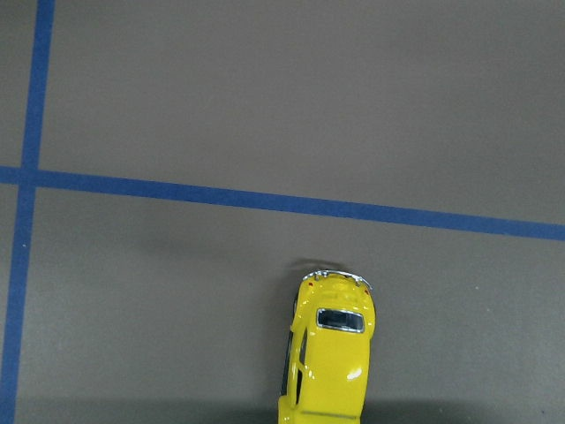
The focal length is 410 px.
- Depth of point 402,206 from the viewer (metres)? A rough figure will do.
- approx. 0.25 metres
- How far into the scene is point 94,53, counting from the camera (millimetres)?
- approx. 247 millimetres
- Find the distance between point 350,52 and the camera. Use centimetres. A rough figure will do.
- approx. 25 centimetres
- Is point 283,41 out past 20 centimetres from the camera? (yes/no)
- yes
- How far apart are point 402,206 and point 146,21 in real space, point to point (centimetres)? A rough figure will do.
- approx. 19 centimetres
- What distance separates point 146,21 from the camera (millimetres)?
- approx. 248 millimetres
